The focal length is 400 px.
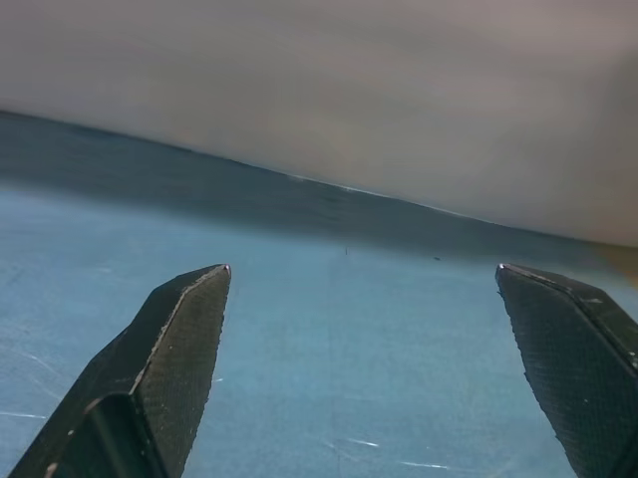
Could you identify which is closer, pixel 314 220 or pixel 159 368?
pixel 159 368

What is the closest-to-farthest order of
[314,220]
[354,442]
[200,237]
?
[354,442] < [200,237] < [314,220]

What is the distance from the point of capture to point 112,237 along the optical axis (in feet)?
1.13

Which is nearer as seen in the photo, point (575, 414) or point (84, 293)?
point (575, 414)

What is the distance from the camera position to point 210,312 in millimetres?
93

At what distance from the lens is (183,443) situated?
0.07 m

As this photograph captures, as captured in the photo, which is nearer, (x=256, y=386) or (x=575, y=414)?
(x=575, y=414)

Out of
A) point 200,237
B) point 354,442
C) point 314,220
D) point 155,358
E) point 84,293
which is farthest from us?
point 314,220

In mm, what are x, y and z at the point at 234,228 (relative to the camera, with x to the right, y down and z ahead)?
(-87, -14, 393)

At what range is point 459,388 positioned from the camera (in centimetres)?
26.3

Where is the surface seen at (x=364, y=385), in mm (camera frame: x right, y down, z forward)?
(28, 93, 251)

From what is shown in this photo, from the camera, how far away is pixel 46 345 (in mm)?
233

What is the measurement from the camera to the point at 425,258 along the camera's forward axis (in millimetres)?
411

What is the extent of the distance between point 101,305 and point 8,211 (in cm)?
17.2

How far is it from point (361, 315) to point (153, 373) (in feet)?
0.85

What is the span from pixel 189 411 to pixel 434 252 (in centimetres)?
37.9

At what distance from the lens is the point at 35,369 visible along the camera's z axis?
0.712ft

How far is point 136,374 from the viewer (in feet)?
0.20

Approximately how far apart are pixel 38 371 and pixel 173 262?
130 millimetres

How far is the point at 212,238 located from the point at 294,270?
0.09 m

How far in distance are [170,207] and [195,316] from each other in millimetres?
354

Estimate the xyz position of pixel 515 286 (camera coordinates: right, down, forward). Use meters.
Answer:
(0.047, 0.010, 0.093)

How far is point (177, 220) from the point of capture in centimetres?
38.7
